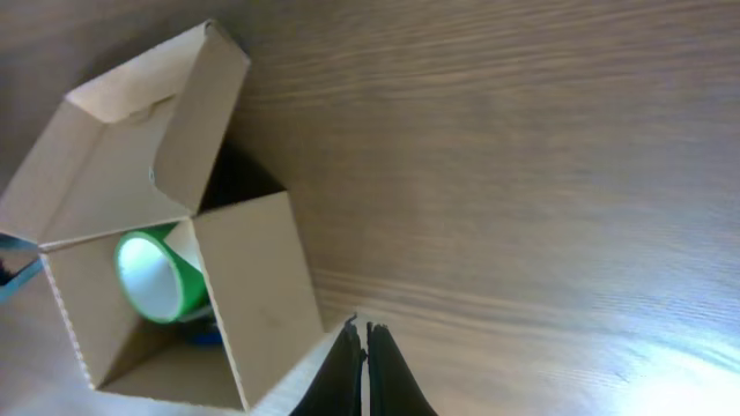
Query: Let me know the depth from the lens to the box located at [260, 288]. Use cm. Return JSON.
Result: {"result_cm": 27.3}
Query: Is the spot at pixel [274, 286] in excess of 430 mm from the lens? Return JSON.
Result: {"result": false}
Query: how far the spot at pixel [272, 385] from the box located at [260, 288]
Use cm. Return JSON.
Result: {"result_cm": 7.2}
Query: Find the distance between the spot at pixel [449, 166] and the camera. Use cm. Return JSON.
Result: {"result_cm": 25.7}
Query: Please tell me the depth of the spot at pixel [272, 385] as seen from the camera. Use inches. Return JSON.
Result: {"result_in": 10.8}
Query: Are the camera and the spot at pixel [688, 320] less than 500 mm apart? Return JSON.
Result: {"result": true}
